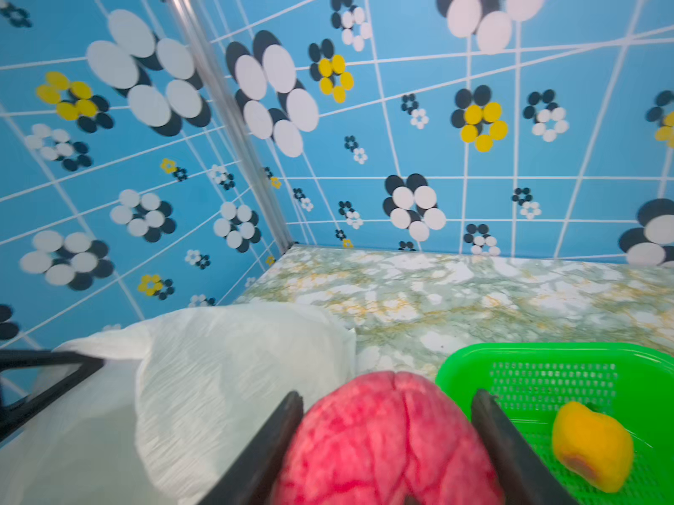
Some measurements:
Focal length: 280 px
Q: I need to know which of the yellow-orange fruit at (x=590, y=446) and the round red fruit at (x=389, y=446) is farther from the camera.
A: The yellow-orange fruit
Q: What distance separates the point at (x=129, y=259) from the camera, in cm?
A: 68.0 cm
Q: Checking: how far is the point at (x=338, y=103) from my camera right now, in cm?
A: 64.1 cm
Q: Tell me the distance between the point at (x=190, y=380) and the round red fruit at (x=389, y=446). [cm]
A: 27.2 cm
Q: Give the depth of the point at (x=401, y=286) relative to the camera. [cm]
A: 61.0 cm
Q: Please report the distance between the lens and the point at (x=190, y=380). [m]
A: 0.287 m
